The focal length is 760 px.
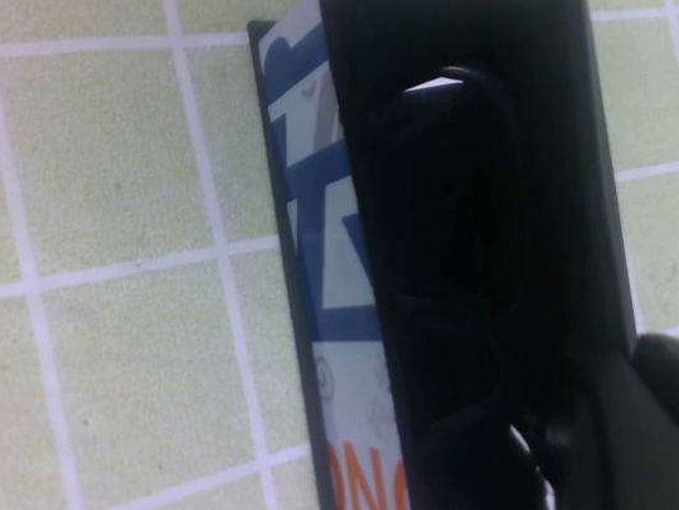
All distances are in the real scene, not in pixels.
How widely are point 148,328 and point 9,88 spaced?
5.6 centimetres

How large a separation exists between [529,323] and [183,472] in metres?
0.080

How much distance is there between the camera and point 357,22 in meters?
0.152

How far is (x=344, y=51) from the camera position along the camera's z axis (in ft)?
0.497

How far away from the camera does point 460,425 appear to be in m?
0.151

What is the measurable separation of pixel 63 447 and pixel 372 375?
64 mm

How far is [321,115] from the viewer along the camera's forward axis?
15.4 centimetres

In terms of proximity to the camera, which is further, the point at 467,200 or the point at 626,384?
the point at 467,200

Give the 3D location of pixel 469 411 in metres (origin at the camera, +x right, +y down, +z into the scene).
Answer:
(0.026, 0.031, 0.152)

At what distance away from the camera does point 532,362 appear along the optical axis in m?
0.161

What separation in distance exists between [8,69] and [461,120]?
0.095 meters

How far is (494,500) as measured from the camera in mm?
151

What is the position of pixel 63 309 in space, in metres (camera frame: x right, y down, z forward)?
(-0.056, 0.011, 0.155)

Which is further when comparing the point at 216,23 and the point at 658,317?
the point at 658,317

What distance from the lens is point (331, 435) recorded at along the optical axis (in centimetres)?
17.0

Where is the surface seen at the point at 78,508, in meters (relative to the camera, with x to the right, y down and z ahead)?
(-0.052, 0.050, 0.152)

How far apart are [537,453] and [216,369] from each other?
2.74 inches

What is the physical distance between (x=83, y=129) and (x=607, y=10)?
16.0 cm

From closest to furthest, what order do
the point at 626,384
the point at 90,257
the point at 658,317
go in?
the point at 626,384 < the point at 90,257 < the point at 658,317

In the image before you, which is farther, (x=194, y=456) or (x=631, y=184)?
(x=631, y=184)

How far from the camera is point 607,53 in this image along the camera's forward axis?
0.231m

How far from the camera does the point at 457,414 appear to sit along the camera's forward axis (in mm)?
151

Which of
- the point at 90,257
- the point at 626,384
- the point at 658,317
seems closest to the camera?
the point at 626,384
